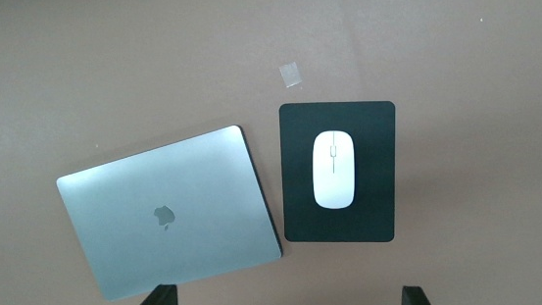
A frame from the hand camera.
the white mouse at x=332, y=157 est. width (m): 0.059
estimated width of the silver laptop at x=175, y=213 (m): 0.209
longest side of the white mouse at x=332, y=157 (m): 0.113
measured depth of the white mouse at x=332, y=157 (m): 0.540
